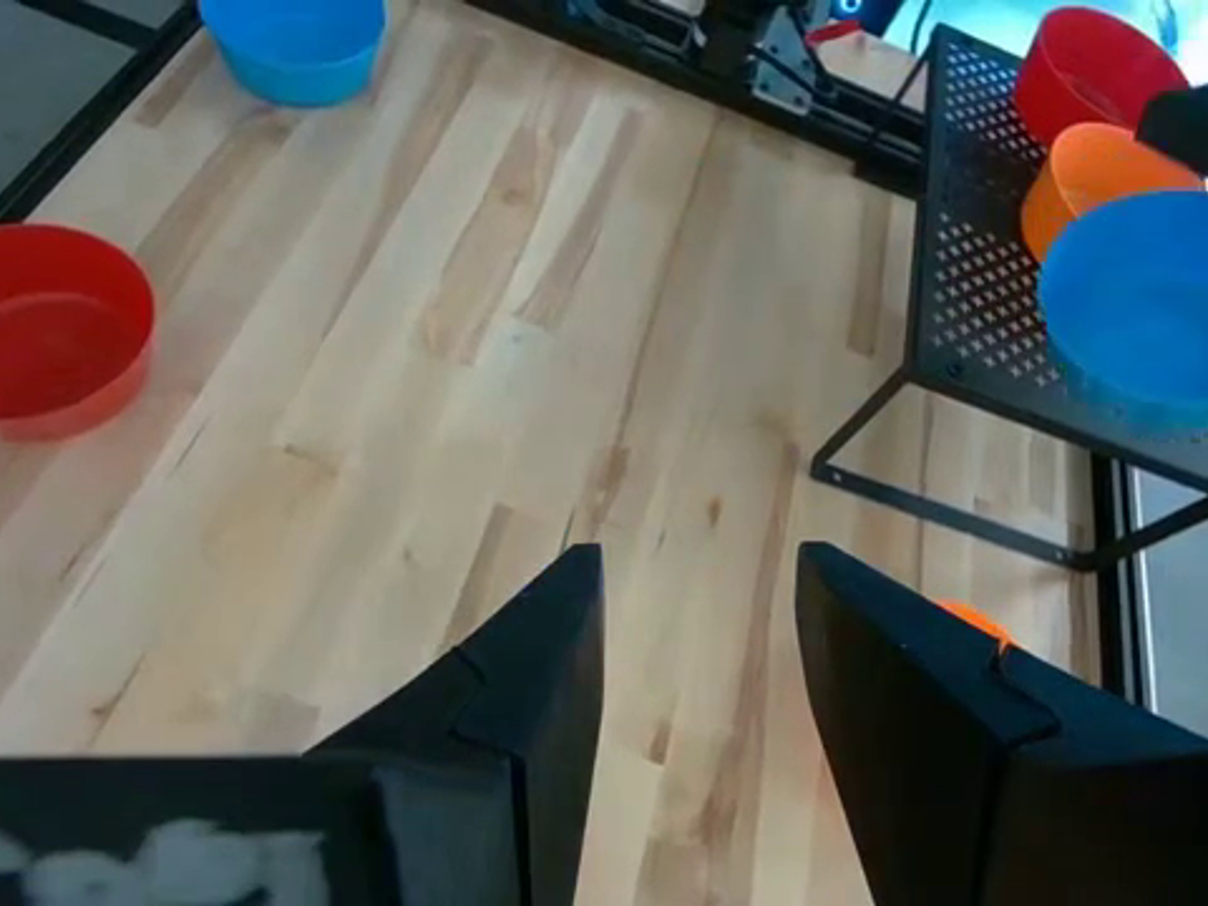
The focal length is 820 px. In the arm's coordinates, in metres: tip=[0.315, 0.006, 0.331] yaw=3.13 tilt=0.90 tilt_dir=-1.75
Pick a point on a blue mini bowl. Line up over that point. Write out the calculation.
Blue mini bowl: at (1184, 338)
Where the gripper would land: (508, 829)
Error right in the picture ≈ 0.292 m
Error up in the picture ≈ 0.206 m
Picture right, in the arm's axes = (cos(yaw), sin(yaw)) = (cos(3.13), sin(3.13)) = (-1.000, 0.012)
Picture up, in the arm's axes = (-sin(yaw), cos(yaw)) = (-0.012, -1.000)
Move = error right · picture right + error up · picture up = 0.292 · (-1.000, 0.012) + 0.206 · (-0.012, -1.000) = (-0.294, -0.202) m
Goal = tip + move = (0.315, 0.006) + (-0.294, -0.202) = (0.021, -0.196) m
Length of the move = √((-0.294)² + (-0.202)²) = 0.357 m
Lined up before the move (within 0.02 m)? 0.357 ≥ 0.02, so no
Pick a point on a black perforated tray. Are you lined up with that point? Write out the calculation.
Black perforated tray: at (982, 361)
Where the gripper would land: (508, 829)
Error right in the picture ≈ 0.224 m
Error up in the picture ≈ 0.224 m
Picture right, in the arm's axes = (cos(yaw), sin(yaw)) = (cos(3.13), sin(3.13)) = (-1.000, 0.012)
Picture up, in the arm's axes = (-sin(yaw), cos(yaw)) = (-0.012, -1.000)
Move = error right · picture right + error up · picture up = 0.224 · (-1.000, 0.012) + 0.224 · (-0.012, -1.000) = (-0.227, -0.221) m
Goal = tip + move = (0.315, 0.006) + (-0.227, -0.221) = (0.088, -0.215) m
Length of the move = √((-0.227)² + (-0.221)²) = 0.317 m
Lined up (within 0.02 m)? 0.317 ≥ 0.02, so no
